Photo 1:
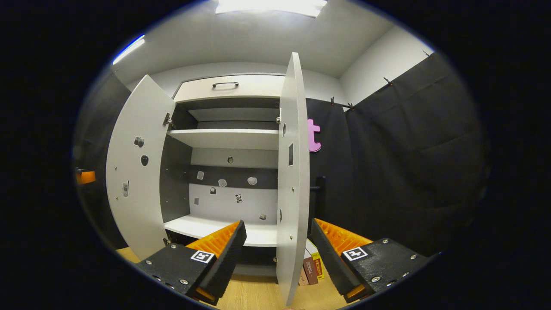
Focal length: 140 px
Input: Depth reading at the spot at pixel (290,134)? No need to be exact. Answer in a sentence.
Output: The z-distance from the camera to the spot at pixel (290,134) is 10 in.
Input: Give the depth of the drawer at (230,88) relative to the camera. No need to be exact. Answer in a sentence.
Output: The scene depth at the drawer at (230,88) is 19 in.
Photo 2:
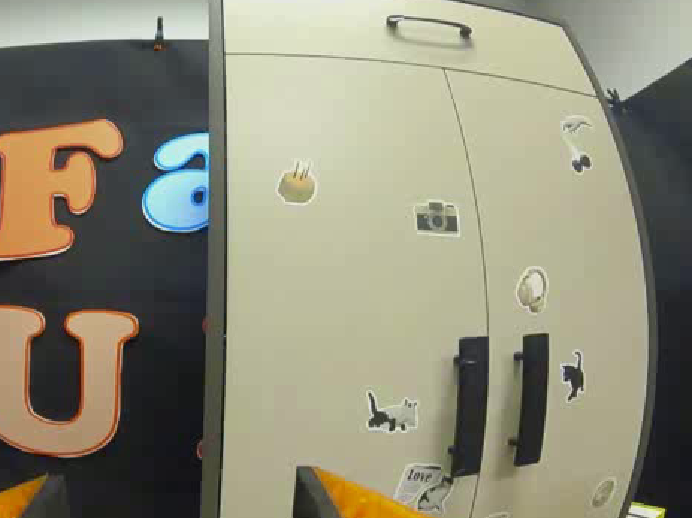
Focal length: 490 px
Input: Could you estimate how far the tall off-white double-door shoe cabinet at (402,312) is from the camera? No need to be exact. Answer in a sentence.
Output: The range from the camera to the tall off-white double-door shoe cabinet at (402,312) is 18 in.
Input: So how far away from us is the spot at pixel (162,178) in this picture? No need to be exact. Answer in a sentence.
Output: As far as I can tell, the spot at pixel (162,178) is 35 in from the camera.
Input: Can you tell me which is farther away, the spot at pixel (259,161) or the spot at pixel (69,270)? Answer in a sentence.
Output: Comparing the spot at pixel (259,161) with the spot at pixel (69,270), the object at greater depth is the spot at pixel (69,270).
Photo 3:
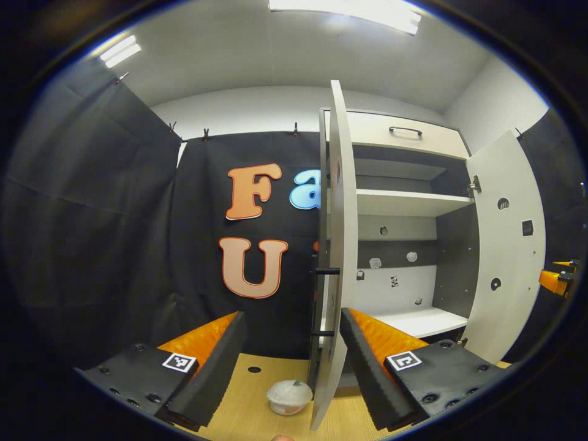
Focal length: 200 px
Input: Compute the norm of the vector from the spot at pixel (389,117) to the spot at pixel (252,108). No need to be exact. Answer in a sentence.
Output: In the real scene, the spot at pixel (389,117) and the spot at pixel (252,108) are separated by 36 in, point to point.
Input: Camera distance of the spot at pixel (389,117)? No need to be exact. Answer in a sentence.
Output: The spot at pixel (389,117) sits 10 in from the camera.
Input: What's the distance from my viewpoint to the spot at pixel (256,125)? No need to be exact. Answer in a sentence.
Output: The distance from the camera to the spot at pixel (256,125) comes out to 34 in.
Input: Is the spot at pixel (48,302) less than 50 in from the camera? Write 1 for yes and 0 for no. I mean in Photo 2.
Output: 1
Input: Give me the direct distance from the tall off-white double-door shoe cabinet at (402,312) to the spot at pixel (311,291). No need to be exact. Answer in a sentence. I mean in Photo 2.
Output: Going straight from the tall off-white double-door shoe cabinet at (402,312) to the spot at pixel (311,291) covers 4 in.
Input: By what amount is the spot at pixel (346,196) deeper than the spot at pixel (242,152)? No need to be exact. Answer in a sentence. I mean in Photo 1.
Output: Subtracting the depth of the spot at pixel (242,152) from that of the spot at pixel (346,196) gives 10 in.
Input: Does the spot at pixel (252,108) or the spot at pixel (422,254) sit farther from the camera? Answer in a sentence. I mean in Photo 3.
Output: Between the spot at pixel (252,108) and the spot at pixel (422,254), the one lying at greater depth is the spot at pixel (252,108).
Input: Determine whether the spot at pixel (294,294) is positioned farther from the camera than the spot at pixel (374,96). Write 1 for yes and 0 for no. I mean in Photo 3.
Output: 0
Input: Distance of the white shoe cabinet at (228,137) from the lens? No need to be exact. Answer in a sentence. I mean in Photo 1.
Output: The z-distance from the camera to the white shoe cabinet at (228,137) is 21 in.
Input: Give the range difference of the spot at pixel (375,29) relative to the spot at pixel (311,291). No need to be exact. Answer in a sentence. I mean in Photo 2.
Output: With the spot at pixel (311,291) set to zero depth, the spot at pixel (375,29) sits at 4 in.
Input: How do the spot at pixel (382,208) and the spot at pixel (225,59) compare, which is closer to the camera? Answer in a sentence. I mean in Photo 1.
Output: Of the spot at pixel (382,208) and the spot at pixel (225,59), the lower depth value goes to the spot at pixel (382,208).
